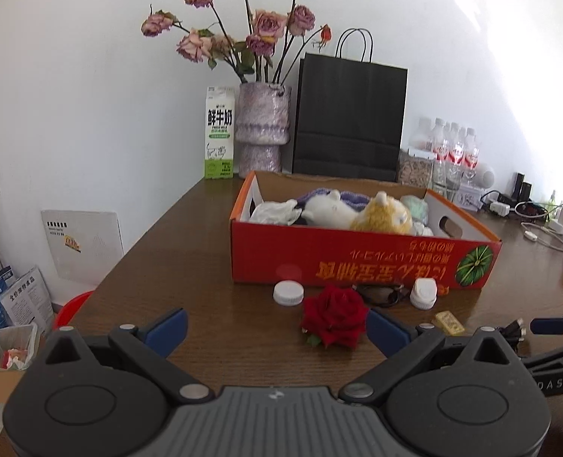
<question>does the spot at pixel (451, 420) sit further than 3 inches away from the lens
Write 1 for yes and 0 for no.</question>
<answer>0</answer>
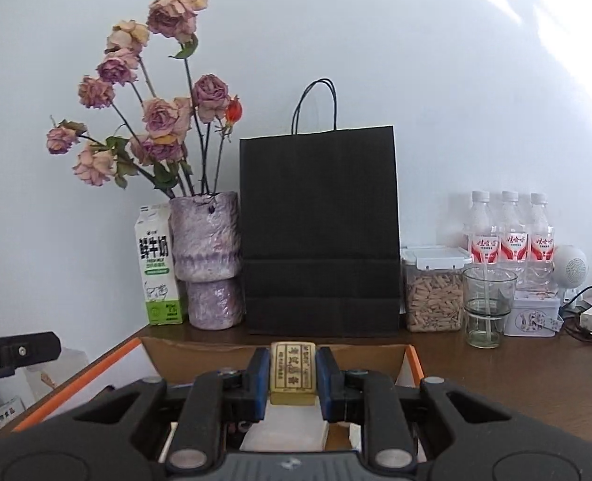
<question>does the spot at pixel (162, 325) sit further than 30 inches away from the lens
Write 1 for yes and 0 for no.</question>
<answer>0</answer>
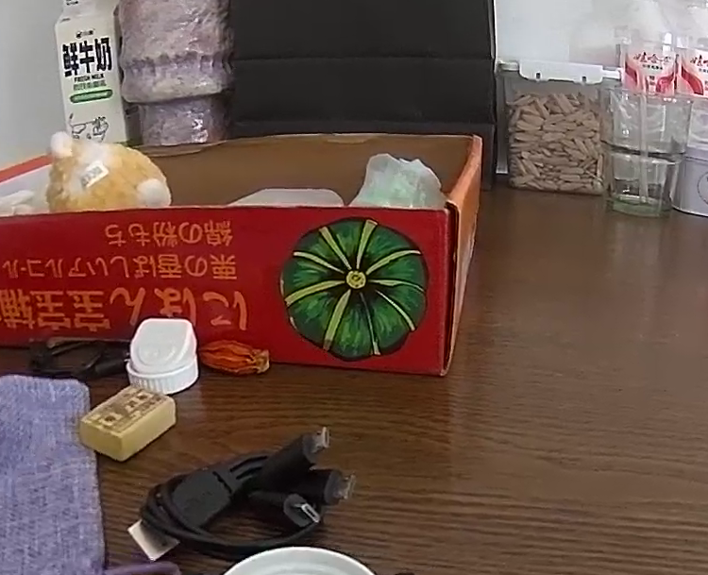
<question>does the spot at pixel (621, 38) sit further than 16 inches away from the lens
Write 1 for yes and 0 for no.</question>
<answer>1</answer>
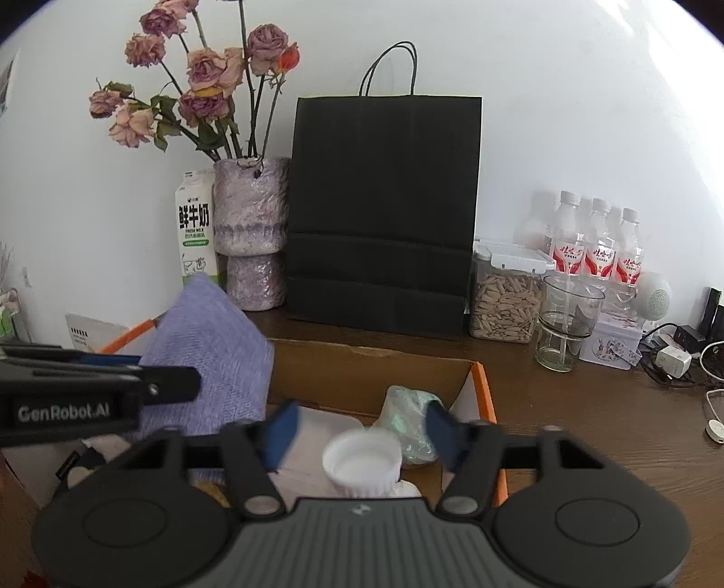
<question>does the spot at pixel (201, 198) sit further than 40 inches away from the lens
Write 1 for yes and 0 for no.</question>
<answer>0</answer>
